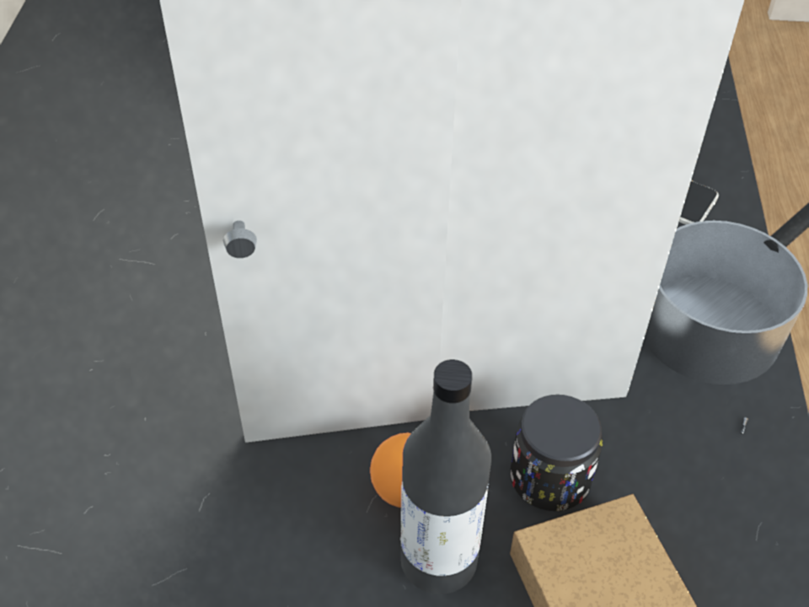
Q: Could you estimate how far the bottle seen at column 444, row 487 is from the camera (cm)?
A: 84.3cm
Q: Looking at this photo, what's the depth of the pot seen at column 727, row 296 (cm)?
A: 123.8cm
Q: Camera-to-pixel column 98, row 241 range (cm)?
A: 129.3cm
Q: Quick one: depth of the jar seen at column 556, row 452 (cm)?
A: 97.9cm
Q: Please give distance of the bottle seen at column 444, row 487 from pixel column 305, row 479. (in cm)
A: 26.6cm
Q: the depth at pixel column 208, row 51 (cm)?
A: 72.5cm
